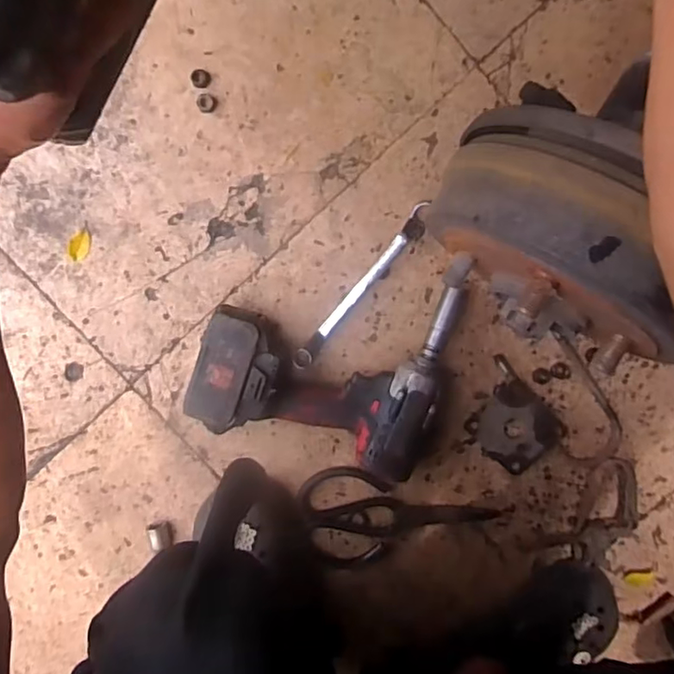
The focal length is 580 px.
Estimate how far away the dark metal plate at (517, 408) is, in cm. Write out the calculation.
Edges: (493, 357), (560, 431)
Actual size across the line of sight ≈ 10.9 cm
Apparent size = sqrt((560 - 493)^2 + (431 - 357)^2) = 100 px
Distance from the camera = focal length * actual size / apparent size = 580 * 10.9 / 100 = 63.2 cm
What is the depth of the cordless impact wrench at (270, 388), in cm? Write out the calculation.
Edges: (189, 379), (444, 379)
Actual size across the line of sight ≈ 26.0 cm
Apparent size = 444 - 189 = 255 px
Distance from the camera = focal length * actual size / apparent size = 580 * 26.0 / 255 = 59.1 cm
